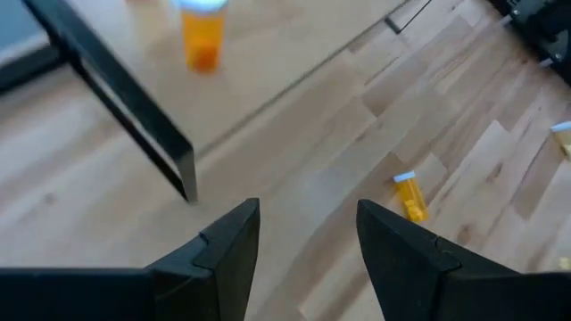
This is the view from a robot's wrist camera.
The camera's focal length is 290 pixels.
Measured from the fingertips, the yellow bottle near column 202, row 23 is 11.0 cm away.
